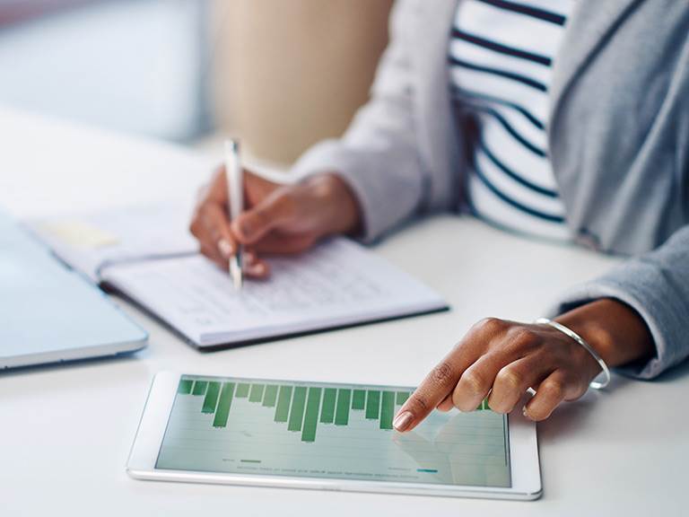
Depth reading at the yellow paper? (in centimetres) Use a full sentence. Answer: The yellow paper lies at roughly 114.9 cm from the camera.
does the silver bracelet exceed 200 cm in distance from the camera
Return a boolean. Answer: false
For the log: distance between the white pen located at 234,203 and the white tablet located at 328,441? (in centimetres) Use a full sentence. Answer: The distance separating the white pen located at 234,203 and the white tablet located at 328,441 is roughly 30.5 cm.
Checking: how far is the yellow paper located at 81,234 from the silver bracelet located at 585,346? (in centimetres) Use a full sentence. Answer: A string stretched from the yellow paper located at 81,234 to the silver bracelet located at 585,346 would measure 40.8 cm.
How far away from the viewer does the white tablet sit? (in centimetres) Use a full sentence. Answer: The distance between the lens and the white tablet is 88.8 cm.
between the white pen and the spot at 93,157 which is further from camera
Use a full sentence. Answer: As for the white pen and the spot at 93,157, the farther away is the spot at 93,157.
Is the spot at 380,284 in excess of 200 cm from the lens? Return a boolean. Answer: false
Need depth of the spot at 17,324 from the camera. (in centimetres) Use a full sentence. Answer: Seen from the camera, the spot at 17,324 lies at a depth of 98.4 cm.
